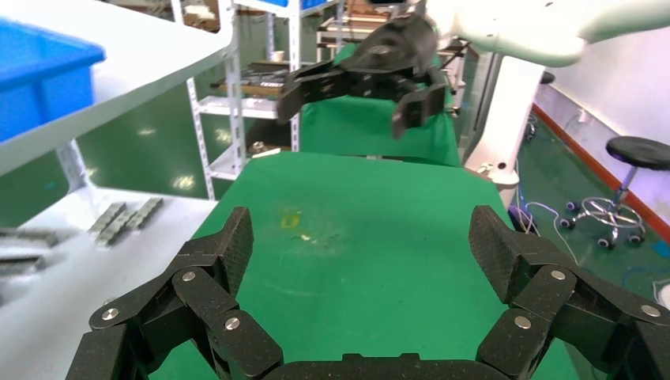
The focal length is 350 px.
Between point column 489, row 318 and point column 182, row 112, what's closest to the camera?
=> Point column 489, row 318
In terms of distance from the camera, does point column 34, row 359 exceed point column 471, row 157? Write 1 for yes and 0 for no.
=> 0
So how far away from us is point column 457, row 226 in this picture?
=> 66.9 centimetres
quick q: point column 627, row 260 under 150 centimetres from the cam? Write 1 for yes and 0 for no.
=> 0
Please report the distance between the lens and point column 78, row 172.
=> 90.4 centimetres
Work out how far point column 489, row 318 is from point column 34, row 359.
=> 68.8 centimetres
